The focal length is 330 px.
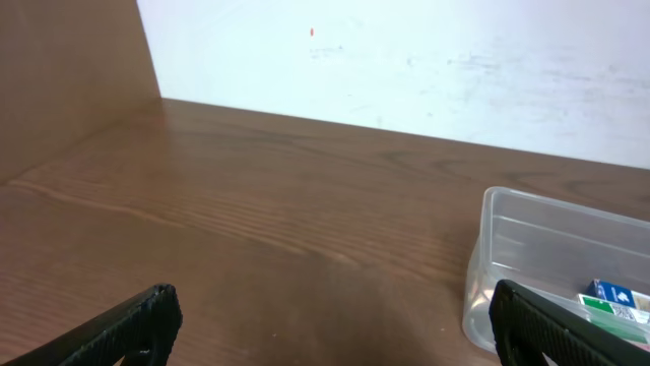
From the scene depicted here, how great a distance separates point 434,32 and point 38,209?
2.067 ft

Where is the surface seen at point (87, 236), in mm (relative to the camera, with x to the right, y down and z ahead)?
(-287, 62, 390)

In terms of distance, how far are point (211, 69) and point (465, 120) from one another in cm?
51.4

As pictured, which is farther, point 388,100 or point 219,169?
point 388,100

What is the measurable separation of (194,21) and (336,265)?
55.2 cm

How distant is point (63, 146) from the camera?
548 mm

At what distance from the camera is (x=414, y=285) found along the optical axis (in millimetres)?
356

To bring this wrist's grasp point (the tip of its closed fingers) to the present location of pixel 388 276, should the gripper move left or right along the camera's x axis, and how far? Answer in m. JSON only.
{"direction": "right", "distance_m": 0.067}

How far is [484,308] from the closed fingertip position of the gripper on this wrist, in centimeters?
22.8

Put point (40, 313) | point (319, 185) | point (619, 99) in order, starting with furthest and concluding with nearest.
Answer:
point (619, 99) → point (319, 185) → point (40, 313)

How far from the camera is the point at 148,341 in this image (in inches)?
3.20

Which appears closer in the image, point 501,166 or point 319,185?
point 319,185

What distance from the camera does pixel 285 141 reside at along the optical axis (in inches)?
23.52

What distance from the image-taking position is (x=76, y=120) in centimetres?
56.3

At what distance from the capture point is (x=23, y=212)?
16.44 inches

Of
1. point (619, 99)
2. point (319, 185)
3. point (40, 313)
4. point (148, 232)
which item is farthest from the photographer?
point (619, 99)

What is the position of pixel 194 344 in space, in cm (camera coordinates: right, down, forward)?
(-11.9, 14.3, 29.2)

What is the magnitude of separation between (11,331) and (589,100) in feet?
2.624

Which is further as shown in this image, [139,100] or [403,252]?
[139,100]

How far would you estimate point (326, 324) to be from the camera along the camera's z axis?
0.313 m

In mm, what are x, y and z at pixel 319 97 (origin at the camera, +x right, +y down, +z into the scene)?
(-18, -172, 655)

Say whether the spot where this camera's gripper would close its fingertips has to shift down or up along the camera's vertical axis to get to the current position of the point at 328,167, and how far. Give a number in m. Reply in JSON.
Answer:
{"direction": "up", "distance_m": 0.061}

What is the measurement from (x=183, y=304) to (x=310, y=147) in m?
0.337

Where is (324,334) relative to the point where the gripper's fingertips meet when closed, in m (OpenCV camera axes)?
(-0.003, 0.106, 0.210)

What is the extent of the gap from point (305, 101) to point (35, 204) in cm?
45.8

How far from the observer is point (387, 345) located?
0.300 m

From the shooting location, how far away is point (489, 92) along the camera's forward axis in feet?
1.867
